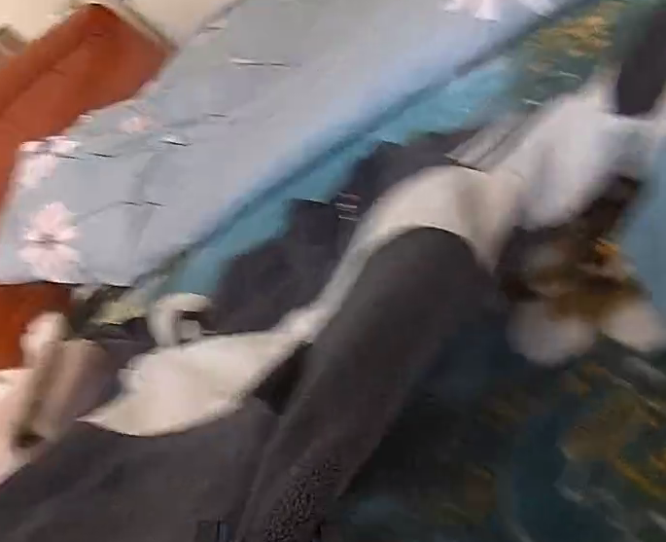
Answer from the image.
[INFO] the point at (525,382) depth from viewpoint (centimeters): 26.4
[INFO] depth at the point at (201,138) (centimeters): 116.0
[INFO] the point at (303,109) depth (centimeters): 82.4
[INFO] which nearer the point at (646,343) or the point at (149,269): point at (646,343)
